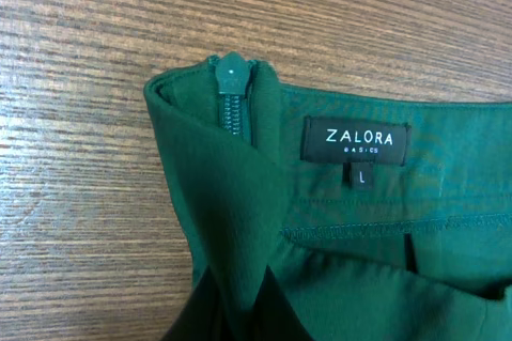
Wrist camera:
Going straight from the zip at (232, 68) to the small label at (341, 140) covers 0.04 m.
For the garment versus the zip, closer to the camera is the zip.
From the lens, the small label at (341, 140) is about 0.12 m away.
